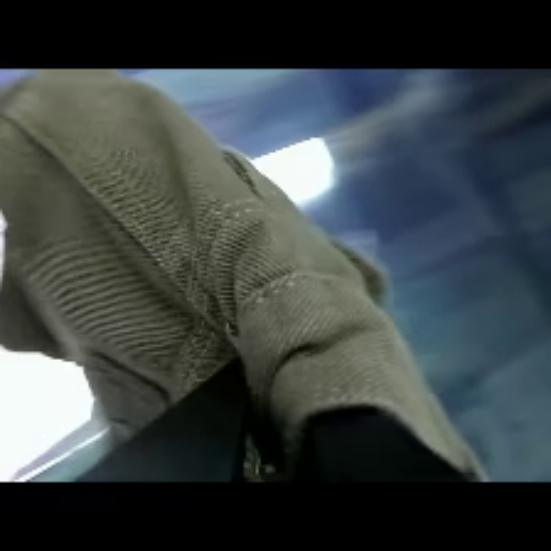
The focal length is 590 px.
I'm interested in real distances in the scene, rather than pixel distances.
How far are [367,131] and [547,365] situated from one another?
8.43 inches

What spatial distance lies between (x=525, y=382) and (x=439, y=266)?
0.10 metres

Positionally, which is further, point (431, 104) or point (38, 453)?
point (431, 104)

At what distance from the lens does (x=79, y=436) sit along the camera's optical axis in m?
0.34

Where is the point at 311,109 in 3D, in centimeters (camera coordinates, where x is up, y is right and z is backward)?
(13.3, 4.1, -44.7)

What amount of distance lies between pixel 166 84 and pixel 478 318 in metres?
0.28

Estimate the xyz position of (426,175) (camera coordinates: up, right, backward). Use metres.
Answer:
(0.082, 0.128, -0.447)

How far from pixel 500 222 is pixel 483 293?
0.06m

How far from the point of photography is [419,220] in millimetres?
434

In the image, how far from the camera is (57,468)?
1.108 feet

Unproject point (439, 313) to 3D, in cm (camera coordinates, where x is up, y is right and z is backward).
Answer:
(-2.0, 12.7, -41.3)

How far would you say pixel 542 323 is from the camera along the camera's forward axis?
0.43m

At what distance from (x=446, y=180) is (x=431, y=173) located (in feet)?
0.04

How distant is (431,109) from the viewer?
0.47m

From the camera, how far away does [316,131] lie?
441mm

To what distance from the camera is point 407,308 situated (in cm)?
41.0

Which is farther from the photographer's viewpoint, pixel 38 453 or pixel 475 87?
pixel 475 87

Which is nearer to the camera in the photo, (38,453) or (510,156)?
(38,453)

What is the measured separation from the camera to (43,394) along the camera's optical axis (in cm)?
34.8

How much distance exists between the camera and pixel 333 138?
442 millimetres

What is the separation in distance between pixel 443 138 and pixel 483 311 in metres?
0.14
